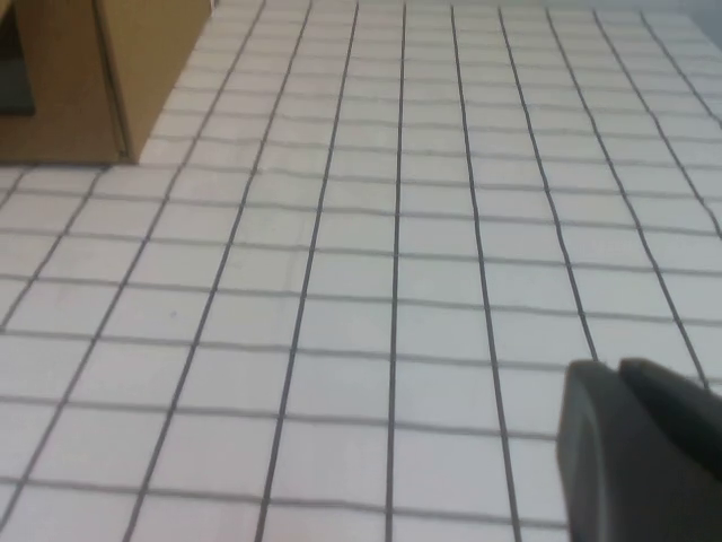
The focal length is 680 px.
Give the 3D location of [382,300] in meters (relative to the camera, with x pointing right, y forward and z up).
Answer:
(0.016, 0.356, -0.012)

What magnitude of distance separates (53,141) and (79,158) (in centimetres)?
1.8

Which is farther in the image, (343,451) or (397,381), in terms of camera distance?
(397,381)

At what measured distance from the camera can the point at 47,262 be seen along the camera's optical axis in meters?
0.376

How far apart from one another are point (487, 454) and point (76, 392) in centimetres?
18.2

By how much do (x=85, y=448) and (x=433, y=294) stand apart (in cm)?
18.3

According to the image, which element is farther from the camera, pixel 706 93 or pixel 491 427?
pixel 706 93

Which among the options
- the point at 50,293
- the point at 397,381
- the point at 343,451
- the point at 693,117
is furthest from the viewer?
the point at 693,117

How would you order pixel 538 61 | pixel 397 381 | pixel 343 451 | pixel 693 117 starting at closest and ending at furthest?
pixel 343 451 < pixel 397 381 < pixel 693 117 < pixel 538 61

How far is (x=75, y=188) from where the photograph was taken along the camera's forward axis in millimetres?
433

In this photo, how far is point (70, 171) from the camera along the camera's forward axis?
1.470 ft

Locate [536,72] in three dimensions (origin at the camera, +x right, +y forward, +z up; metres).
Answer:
(0.158, 0.588, 0.176)

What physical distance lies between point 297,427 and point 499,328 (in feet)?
0.382

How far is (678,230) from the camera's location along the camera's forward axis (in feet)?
1.352

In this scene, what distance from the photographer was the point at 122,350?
1.069ft

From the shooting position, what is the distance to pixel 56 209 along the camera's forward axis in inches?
16.32

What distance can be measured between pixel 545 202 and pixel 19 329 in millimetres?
309

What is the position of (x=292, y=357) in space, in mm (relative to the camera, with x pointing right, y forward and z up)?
(-28, 324, -38)

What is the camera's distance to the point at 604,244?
399 mm

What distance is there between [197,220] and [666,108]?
37.6 centimetres

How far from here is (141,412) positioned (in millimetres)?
298

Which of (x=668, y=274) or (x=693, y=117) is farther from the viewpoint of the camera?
(x=693, y=117)

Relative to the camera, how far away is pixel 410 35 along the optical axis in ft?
2.132
